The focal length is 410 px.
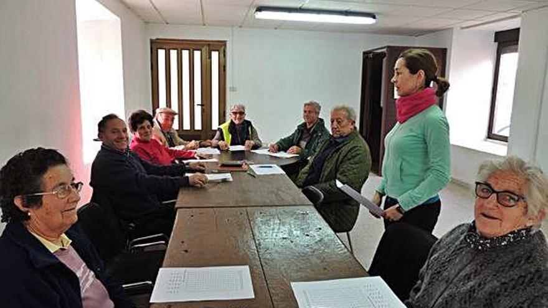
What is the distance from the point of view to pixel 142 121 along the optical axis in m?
3.26

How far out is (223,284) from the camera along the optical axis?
4.42ft

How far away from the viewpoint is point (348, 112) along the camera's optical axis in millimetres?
3021

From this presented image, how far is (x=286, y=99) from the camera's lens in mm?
7363

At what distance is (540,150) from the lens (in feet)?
15.2

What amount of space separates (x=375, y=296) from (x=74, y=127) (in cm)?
293

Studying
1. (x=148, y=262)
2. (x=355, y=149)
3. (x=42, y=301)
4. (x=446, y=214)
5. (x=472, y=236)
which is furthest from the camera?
(x=446, y=214)

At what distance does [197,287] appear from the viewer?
1.32 metres

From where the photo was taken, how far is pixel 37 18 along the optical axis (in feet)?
8.75

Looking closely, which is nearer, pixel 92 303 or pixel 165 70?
pixel 92 303

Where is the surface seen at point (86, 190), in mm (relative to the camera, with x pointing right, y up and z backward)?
(-1791, -346, -3939)

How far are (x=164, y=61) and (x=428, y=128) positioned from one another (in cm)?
578

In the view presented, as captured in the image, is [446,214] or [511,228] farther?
[446,214]

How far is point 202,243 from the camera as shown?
1695 mm

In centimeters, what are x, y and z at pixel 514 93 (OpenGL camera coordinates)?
(293, 75, -503)

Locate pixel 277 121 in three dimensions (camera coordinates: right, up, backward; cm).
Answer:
(6, 59, -741)

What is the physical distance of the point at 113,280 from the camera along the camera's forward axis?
5.52 feet

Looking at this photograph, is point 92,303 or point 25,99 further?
point 25,99

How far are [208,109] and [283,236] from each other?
5.65 metres

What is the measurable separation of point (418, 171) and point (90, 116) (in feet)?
14.1

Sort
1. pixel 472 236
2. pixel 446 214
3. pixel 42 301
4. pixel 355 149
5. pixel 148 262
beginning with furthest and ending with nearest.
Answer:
pixel 446 214
pixel 355 149
pixel 148 262
pixel 472 236
pixel 42 301

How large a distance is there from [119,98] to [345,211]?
3453 millimetres

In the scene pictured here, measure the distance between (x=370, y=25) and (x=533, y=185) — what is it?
218 inches
